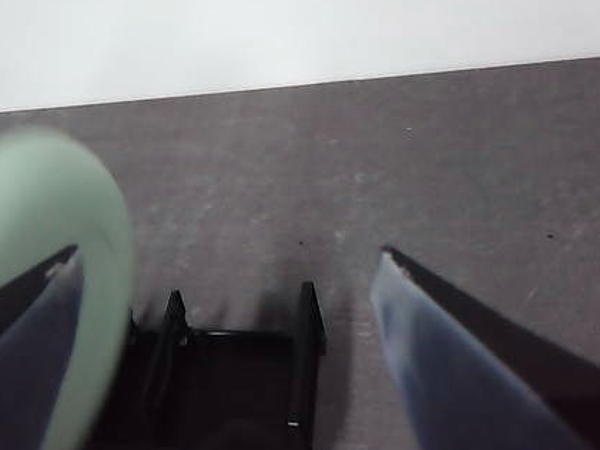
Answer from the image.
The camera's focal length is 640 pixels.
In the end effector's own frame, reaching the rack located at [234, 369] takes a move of 0.4 cm to the right, 30.4 cm down and 31.7 cm forward.
